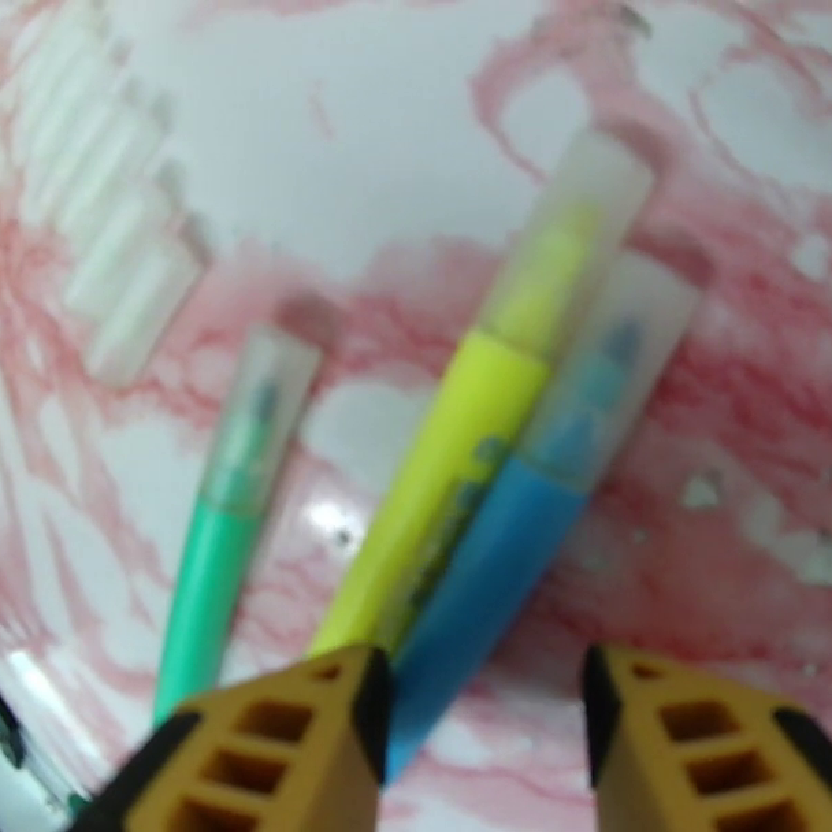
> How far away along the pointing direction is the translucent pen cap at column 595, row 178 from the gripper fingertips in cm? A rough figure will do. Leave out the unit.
4
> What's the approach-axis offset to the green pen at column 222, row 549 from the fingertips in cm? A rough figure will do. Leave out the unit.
2
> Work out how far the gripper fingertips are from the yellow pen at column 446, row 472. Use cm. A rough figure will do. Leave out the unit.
4
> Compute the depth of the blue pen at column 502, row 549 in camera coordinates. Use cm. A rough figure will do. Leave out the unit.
9
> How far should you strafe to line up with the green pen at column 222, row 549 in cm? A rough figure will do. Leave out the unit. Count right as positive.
-6
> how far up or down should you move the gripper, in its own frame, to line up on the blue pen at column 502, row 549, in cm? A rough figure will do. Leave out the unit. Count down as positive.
-2
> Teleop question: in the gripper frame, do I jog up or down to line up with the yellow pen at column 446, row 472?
up
